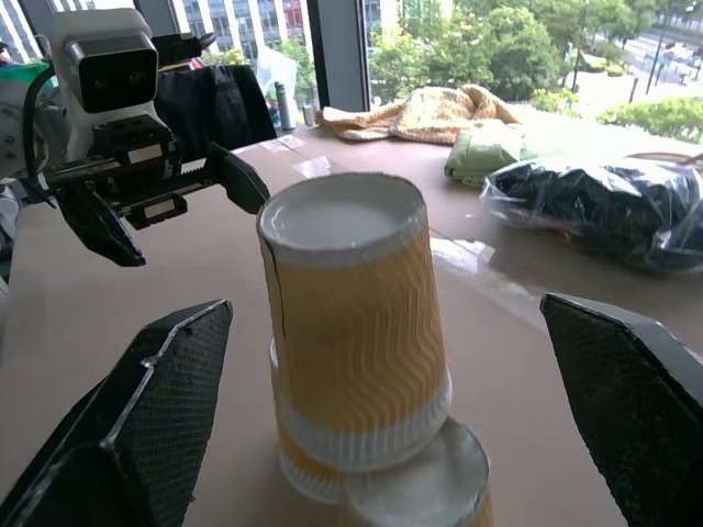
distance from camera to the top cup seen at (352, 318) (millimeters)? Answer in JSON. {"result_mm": 137}
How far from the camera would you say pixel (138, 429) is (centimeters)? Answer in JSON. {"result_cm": 6.2}
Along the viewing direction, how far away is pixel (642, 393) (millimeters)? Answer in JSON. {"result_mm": 67}
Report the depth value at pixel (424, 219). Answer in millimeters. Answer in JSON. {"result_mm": 144}
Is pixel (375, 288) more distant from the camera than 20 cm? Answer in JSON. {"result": false}
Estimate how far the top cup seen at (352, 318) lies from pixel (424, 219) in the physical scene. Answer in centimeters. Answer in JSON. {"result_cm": 4.1}
